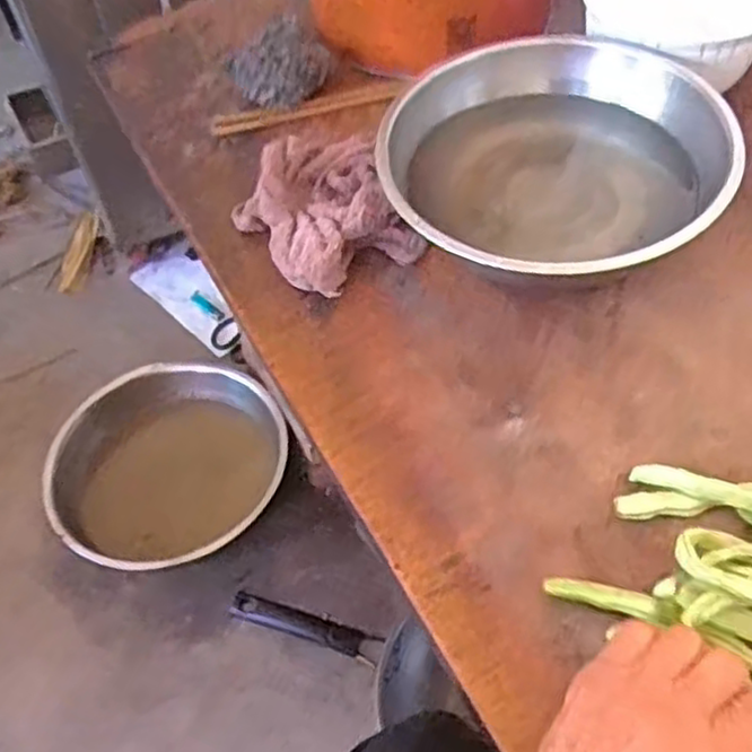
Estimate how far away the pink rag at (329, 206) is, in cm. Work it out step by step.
Edges: (262, 147), (339, 293)
Physical span ≈ 12.3 cm
Apparent span = √((339 − 262)² + (293 − 147)²) = 165 px
Focal length ≈ 820 px
Distance from the camera = focal length × physical span ÷ apparent span = 820 × 12.3 ÷ 165 = 61.1 cm
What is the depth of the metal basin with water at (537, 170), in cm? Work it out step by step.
Edges: (374, 156), (746, 156)
Physical span ≈ 26.5 cm
Apparent span = 746 − 374 = 372 px
Distance from the camera = focal length × physical span ÷ apparent span = 820 × 26.5 ÷ 372 = 58.4 cm
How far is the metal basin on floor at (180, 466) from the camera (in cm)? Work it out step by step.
Edges: (43, 466), (287, 466)
Physical span ≈ 34.1 cm
Apparent span = 287 − 43 = 244 px
Distance from the camera = focal length × physical span ÷ apparent span = 820 × 34.1 ÷ 244 = 114.6 cm
